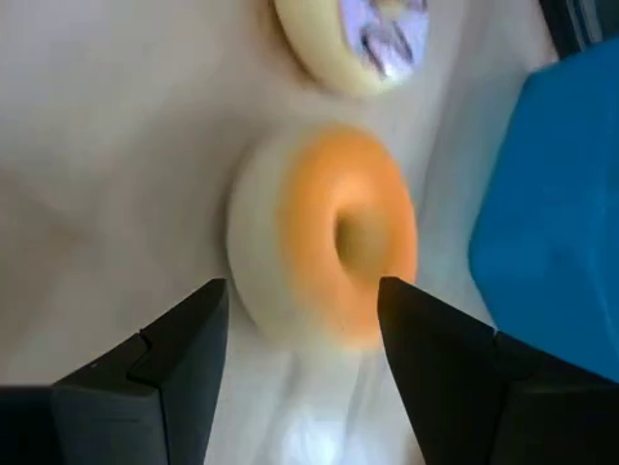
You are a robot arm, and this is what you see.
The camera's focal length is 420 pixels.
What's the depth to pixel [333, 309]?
0.129 metres
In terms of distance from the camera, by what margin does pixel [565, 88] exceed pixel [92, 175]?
0.234 metres
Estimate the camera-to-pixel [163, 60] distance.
0.121 metres
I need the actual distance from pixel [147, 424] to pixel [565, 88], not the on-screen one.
0.386 metres
